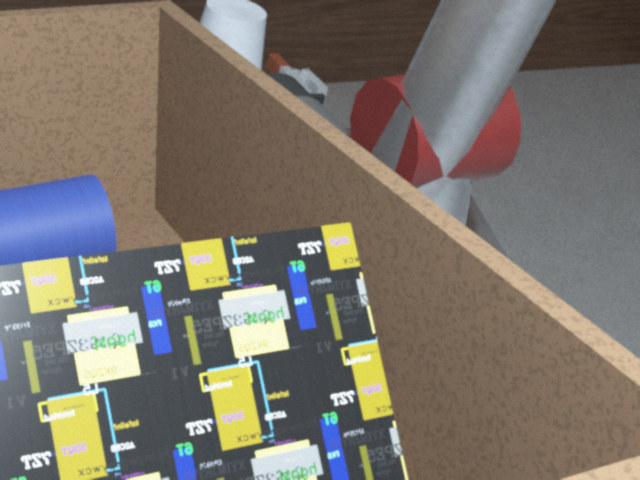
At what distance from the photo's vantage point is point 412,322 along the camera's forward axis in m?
0.644

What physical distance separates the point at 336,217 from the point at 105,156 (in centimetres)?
29.7

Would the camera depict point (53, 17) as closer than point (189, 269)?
No

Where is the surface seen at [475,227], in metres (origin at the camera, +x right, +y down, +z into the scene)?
(0.129, -0.010, 1.004)

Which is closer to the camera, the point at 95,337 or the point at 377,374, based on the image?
the point at 95,337

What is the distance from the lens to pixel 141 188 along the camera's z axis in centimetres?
96.5

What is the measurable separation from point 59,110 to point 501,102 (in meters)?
0.329

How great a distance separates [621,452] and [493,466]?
9.9 centimetres

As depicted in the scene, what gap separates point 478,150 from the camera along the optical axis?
0.800 metres

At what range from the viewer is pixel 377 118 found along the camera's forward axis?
2.642 ft

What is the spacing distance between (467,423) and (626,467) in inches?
6.84

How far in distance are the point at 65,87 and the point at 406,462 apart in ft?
1.321

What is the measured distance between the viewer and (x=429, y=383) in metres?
0.638

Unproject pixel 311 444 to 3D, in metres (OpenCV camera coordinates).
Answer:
(-0.004, 0.084, 0.498)

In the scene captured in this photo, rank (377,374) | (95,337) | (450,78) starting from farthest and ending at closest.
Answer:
1. (450,78)
2. (377,374)
3. (95,337)

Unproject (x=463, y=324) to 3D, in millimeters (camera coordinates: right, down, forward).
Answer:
(71, 42, 601)

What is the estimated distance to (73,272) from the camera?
47.1 centimetres

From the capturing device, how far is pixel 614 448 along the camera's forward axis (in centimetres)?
51.2

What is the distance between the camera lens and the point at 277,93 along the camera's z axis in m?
0.760

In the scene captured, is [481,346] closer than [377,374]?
No

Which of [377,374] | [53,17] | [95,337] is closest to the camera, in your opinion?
[95,337]

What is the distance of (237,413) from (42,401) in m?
0.079

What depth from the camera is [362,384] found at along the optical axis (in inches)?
20.27
